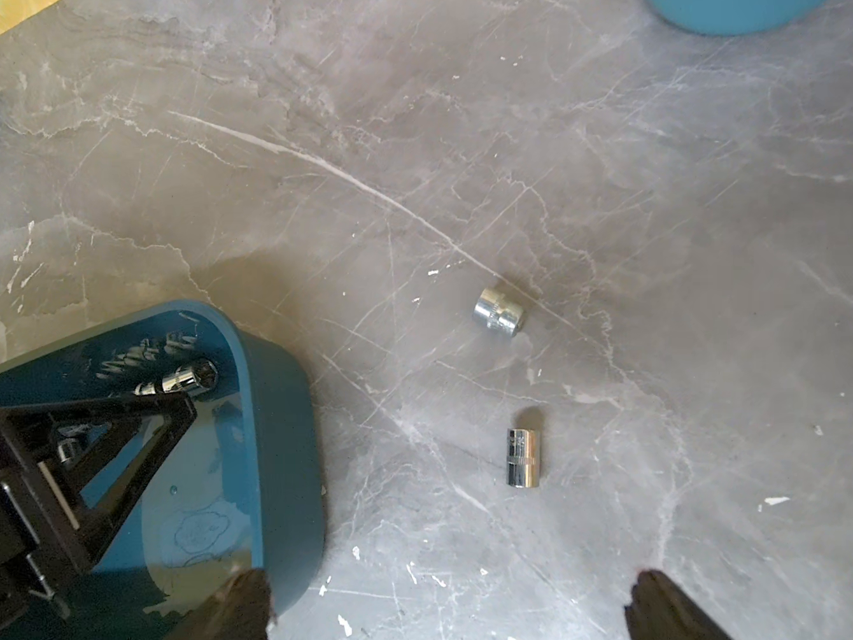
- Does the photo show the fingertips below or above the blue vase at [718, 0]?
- below
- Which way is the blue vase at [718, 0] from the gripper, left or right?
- right
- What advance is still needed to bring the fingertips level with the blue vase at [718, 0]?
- 181 millimetres
